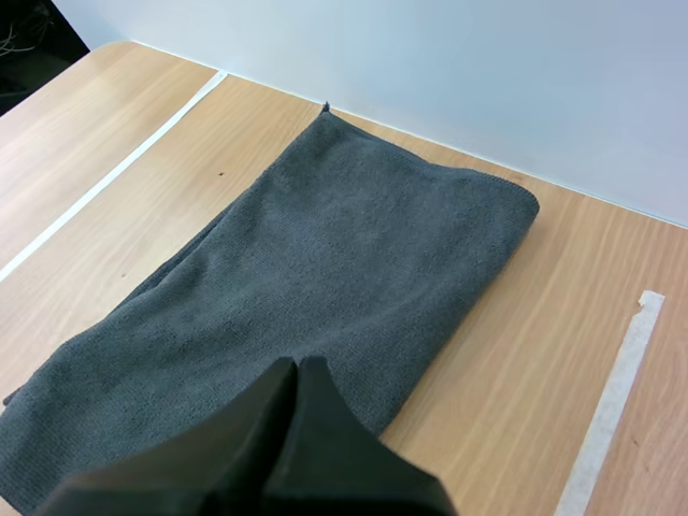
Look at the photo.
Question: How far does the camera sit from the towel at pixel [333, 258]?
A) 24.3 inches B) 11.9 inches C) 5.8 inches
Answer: B)

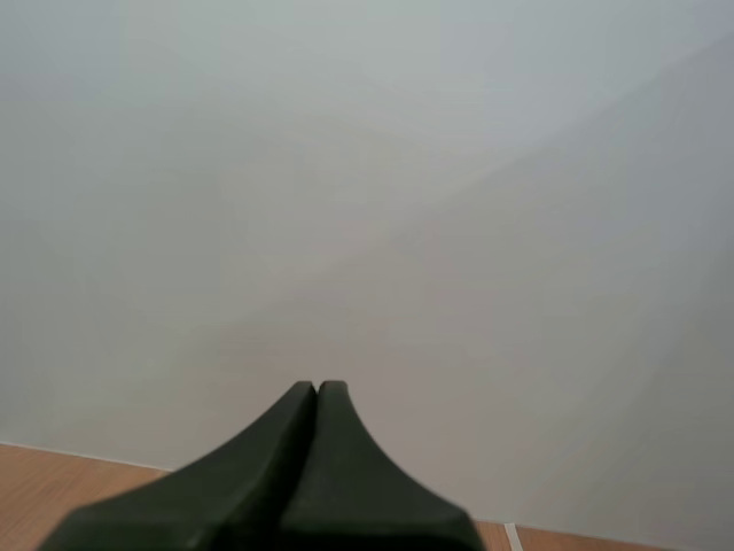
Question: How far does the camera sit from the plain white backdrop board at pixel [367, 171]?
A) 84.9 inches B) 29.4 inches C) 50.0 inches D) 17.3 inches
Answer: D)

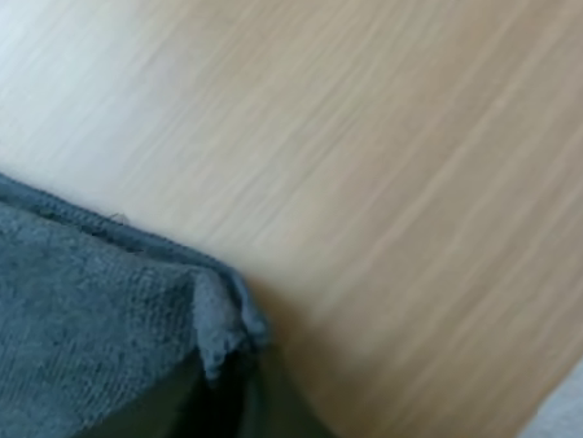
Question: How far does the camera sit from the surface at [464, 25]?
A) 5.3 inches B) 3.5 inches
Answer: A)

